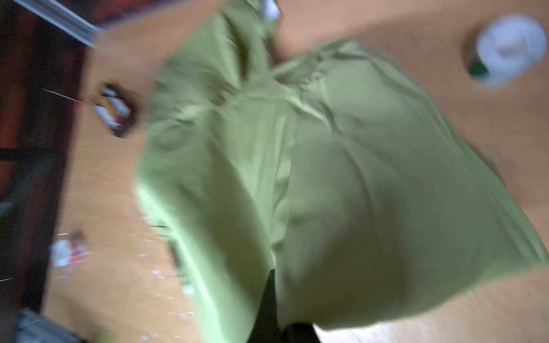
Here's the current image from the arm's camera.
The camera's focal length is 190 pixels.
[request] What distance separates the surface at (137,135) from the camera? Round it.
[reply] 17 inches
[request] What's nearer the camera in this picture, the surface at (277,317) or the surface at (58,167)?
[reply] the surface at (277,317)
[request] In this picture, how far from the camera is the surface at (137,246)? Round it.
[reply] 15 inches
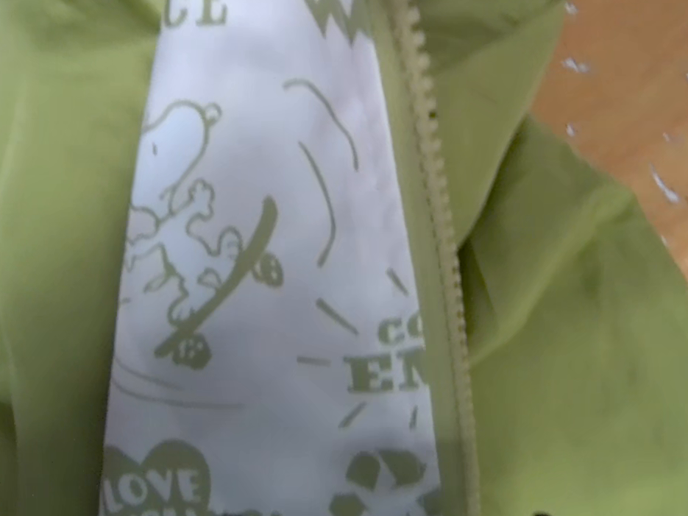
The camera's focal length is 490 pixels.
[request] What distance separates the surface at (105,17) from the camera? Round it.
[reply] 7 inches
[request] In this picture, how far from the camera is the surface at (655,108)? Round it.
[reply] 7 inches
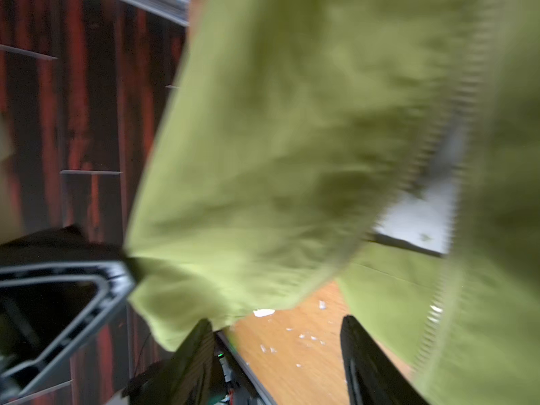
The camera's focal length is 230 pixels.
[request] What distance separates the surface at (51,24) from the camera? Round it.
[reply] 20 inches
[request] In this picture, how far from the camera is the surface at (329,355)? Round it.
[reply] 9 inches
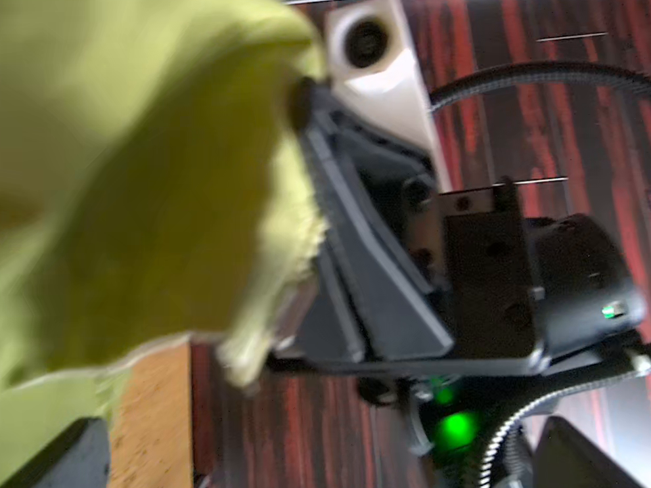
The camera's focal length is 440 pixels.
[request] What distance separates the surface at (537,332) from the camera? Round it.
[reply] 5 inches
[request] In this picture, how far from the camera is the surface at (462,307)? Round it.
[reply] 6 inches
